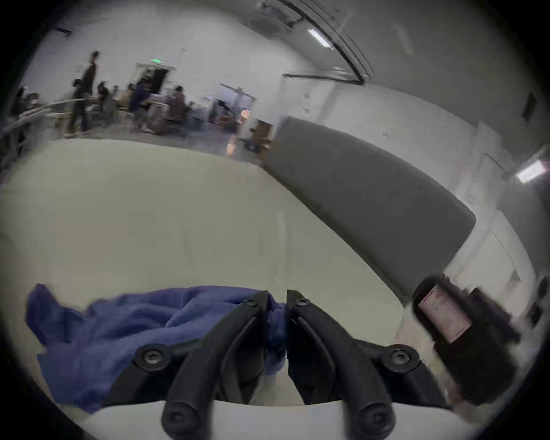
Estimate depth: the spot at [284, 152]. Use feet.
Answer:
3.7 feet
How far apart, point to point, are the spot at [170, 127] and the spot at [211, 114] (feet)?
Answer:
10.2 feet
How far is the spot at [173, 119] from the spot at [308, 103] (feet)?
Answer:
21.4 feet
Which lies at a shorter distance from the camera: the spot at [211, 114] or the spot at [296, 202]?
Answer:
the spot at [296, 202]
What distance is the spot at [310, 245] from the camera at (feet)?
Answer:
2.0 feet
